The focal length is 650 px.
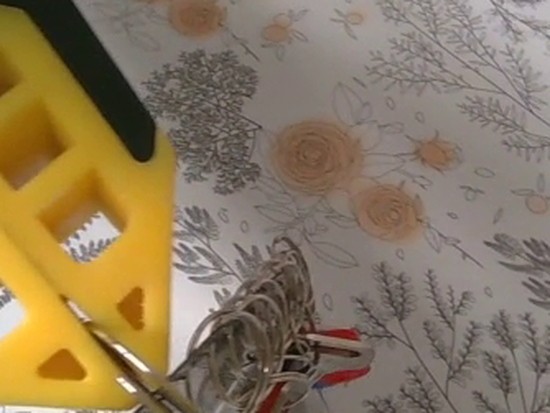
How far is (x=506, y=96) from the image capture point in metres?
0.31

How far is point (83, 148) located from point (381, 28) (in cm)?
26.5

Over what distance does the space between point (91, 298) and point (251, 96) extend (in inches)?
8.89

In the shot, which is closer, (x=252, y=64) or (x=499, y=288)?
(x=499, y=288)

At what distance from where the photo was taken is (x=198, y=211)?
0.28 m

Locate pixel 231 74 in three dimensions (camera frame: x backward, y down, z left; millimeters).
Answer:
(-316, -65, 21)

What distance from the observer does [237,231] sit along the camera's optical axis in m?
0.27

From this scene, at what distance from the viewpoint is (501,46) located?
32.2 cm

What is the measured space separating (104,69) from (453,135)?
0.23 meters

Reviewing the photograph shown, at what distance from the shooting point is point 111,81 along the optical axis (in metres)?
0.09

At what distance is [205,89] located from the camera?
31.1 centimetres

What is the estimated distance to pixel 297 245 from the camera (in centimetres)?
26.9

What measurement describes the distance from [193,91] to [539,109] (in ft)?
0.54

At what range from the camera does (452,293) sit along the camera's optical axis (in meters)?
0.26

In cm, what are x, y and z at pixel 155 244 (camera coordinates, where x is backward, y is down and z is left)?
(-9.8, 0.6, 1.8)

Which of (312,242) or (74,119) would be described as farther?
(312,242)

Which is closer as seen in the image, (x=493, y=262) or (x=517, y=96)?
(x=493, y=262)

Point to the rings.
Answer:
[251, 318]
